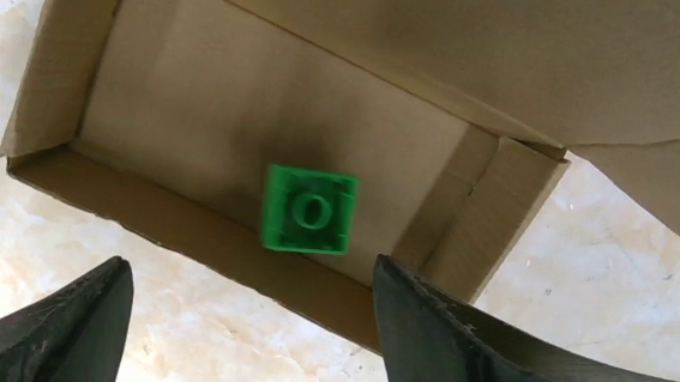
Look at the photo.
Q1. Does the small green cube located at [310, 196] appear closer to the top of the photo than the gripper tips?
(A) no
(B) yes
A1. (B)

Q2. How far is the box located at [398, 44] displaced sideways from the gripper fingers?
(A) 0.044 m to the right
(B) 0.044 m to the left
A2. (A)

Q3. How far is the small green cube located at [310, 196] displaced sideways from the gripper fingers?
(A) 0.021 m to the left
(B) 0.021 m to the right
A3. (B)

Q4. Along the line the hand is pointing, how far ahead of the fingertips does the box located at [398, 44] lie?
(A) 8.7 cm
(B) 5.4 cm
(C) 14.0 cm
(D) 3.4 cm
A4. (B)

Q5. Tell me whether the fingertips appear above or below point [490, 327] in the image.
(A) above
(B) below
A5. (A)

